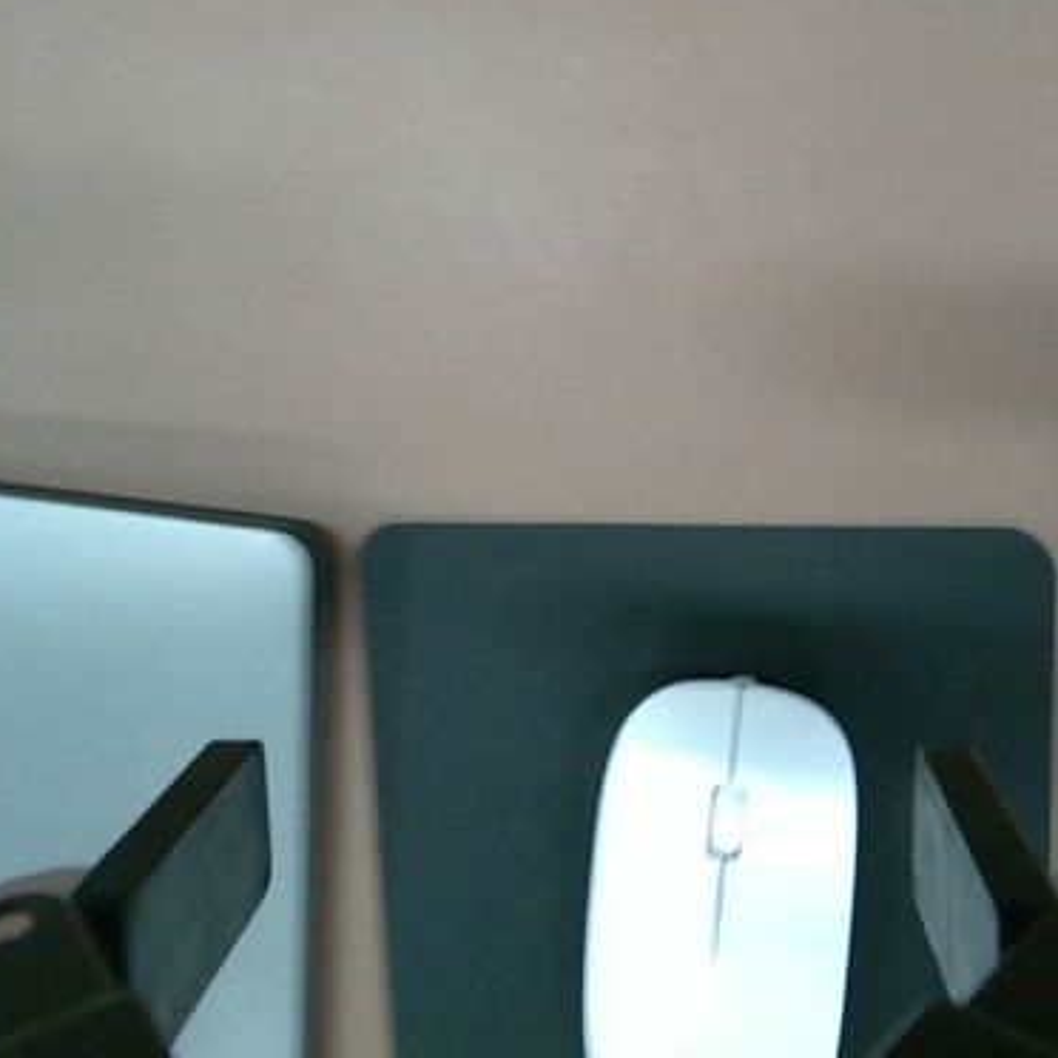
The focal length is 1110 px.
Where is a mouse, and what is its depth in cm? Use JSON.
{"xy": [729, 800], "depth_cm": 24.1}
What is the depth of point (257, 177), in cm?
26.1
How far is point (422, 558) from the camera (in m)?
0.265
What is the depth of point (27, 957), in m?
0.100
